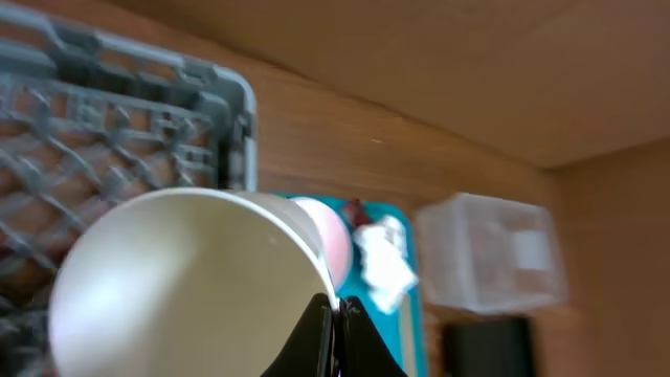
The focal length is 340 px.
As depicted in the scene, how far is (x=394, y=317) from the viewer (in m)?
0.53

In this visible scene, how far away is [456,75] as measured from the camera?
0.53 m

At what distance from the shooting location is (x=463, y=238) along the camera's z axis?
1.721 feet

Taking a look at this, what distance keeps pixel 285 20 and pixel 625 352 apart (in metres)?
1.12

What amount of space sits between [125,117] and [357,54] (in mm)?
302

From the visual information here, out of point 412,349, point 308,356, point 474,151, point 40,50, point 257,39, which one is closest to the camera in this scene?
point 308,356

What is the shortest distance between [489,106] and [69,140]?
0.63m

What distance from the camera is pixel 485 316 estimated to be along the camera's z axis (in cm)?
67.6

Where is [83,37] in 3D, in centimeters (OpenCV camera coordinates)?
(-20.4, -12.3, 27.3)

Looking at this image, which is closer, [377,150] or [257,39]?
[257,39]

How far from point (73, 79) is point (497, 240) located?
773mm

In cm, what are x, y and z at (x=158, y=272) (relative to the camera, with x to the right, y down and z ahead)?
(-6.2, 2.9, 11.9)

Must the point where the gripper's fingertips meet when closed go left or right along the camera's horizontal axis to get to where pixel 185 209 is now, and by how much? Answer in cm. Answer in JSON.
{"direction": "left", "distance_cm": 4.9}

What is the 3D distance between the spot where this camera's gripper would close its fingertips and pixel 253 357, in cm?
5.2

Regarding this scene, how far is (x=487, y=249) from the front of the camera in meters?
0.71

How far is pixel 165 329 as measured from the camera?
11.9 centimetres

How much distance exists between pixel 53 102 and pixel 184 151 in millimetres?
121

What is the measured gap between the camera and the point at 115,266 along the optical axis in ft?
0.34

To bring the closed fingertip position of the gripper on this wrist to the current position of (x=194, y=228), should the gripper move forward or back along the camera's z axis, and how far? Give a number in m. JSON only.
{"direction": "forward", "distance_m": 0.027}

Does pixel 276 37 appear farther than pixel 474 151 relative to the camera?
No

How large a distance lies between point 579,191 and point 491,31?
30.23 inches

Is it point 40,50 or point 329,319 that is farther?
point 40,50

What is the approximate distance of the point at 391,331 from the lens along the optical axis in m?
0.52

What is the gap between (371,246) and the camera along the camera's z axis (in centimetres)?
48.1

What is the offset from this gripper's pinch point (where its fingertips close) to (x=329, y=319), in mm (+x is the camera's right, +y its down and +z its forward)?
(0, -5, -20)

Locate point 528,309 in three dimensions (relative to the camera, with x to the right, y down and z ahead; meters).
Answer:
(0.444, 0.276, 0.777)

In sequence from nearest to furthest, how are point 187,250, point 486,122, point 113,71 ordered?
point 187,250 < point 113,71 < point 486,122
